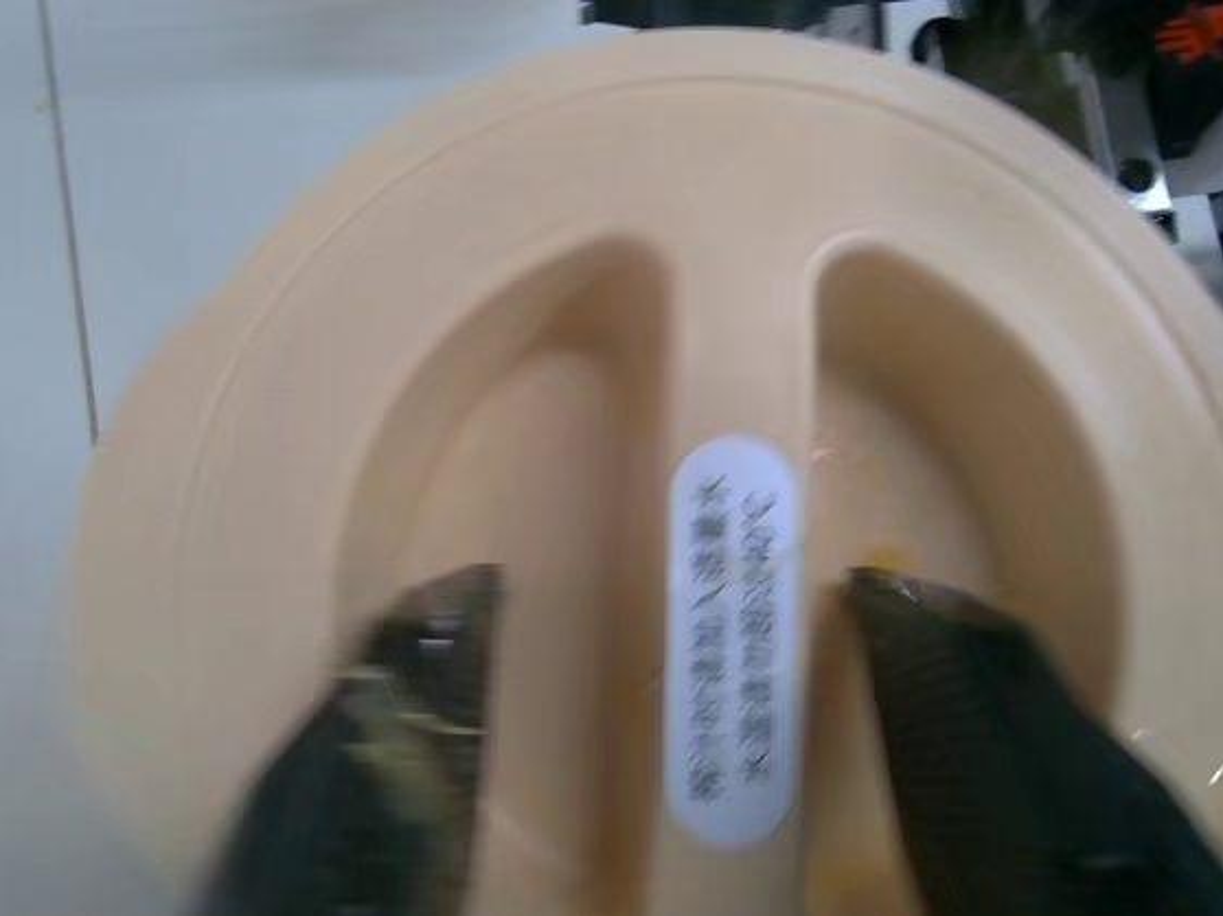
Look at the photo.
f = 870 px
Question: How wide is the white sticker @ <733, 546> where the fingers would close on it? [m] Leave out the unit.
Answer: 0.013

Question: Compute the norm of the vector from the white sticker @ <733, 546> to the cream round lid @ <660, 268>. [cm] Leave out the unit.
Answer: 3.4

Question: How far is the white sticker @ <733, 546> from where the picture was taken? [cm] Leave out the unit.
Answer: 9.1

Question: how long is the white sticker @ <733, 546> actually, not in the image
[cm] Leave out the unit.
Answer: 4.3

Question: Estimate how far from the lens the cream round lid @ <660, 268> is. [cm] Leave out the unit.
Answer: 9.9

